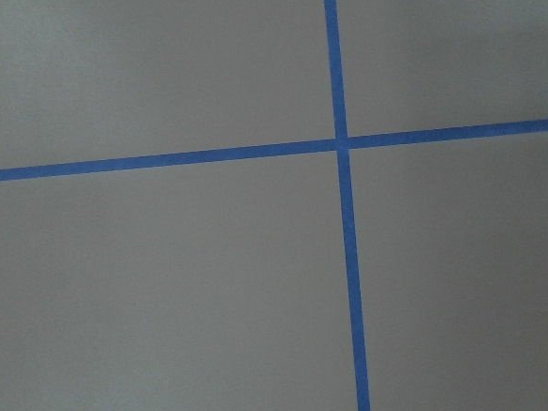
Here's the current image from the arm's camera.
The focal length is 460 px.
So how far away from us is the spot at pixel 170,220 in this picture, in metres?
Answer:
0.376
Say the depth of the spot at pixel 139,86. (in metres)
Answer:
0.379
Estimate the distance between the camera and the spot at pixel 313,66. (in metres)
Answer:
0.366
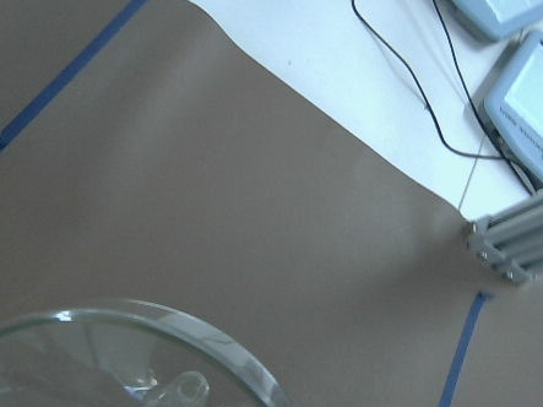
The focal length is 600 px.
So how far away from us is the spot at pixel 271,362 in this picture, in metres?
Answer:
0.433
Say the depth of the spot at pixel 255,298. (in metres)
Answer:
0.447
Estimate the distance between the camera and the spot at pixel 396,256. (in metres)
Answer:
0.514
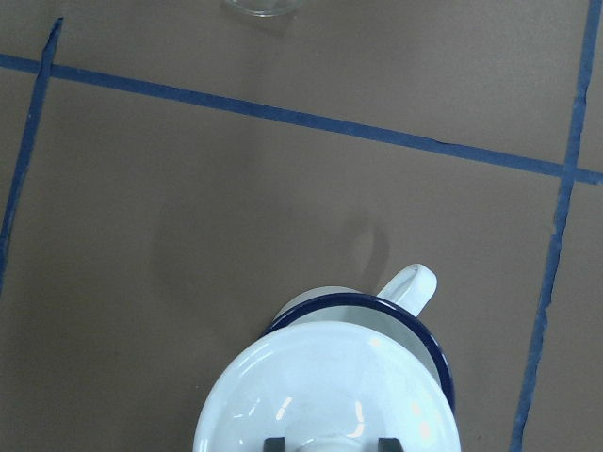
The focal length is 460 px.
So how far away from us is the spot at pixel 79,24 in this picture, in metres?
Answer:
0.322
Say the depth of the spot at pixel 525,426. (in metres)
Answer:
0.325
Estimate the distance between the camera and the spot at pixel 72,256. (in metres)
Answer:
0.313
